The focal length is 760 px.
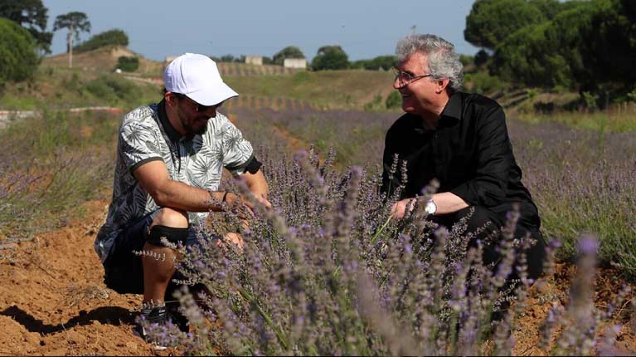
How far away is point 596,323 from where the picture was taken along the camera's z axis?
59.9 inches

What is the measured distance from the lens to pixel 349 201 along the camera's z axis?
1528mm

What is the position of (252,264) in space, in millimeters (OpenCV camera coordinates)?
(-182, 239, 2131)

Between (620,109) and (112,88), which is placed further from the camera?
(112,88)

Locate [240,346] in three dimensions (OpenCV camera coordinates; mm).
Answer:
(-174, 378, 1722)

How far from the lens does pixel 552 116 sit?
1981 cm

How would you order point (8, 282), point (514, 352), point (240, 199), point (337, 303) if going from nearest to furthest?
point (337, 303) < point (514, 352) < point (240, 199) < point (8, 282)

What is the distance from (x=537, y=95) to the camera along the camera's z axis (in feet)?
134

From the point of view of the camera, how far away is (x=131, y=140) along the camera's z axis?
296 cm

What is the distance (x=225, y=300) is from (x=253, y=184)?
1.21m

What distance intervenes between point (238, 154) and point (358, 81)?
6660 cm

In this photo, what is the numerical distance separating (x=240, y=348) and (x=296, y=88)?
66.2 m

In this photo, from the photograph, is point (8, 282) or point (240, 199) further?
point (8, 282)

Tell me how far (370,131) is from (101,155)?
17.7ft

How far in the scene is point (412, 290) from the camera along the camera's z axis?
1611 millimetres

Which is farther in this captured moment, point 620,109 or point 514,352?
point 620,109

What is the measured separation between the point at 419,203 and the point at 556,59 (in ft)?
122

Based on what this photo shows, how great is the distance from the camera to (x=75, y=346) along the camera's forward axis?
2.62 meters

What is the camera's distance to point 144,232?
3.03 m

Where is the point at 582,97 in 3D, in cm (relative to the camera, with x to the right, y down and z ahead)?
(1064, -325, 3078)

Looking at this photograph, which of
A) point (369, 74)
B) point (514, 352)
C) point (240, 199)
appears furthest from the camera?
point (369, 74)

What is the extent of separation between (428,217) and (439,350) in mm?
1612

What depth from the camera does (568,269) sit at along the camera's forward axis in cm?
438
